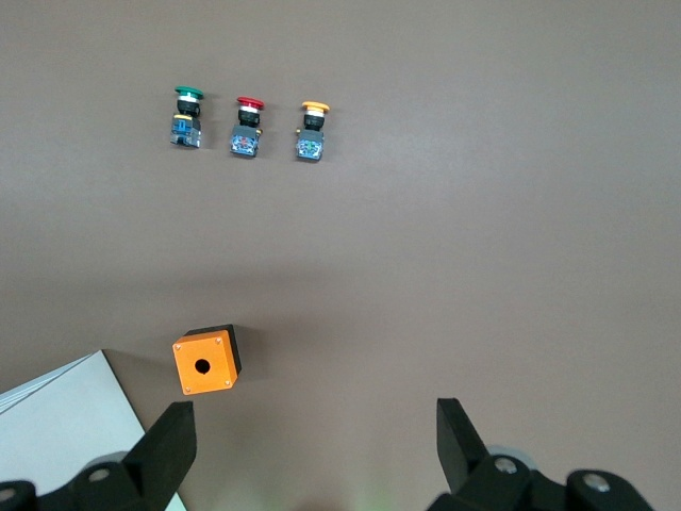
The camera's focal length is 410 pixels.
[INFO] the point at (560, 372) depth: 0.662 m
[INFO] the point at (636, 251) / the point at (192, 112) distance: 0.701 m
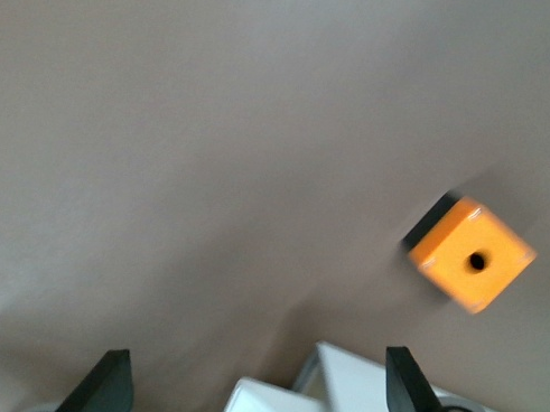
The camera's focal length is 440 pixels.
[INFO] the point at (476, 190) depth: 0.433 m
[INFO] the point at (185, 406) / the point at (459, 377) distance: 0.312 m
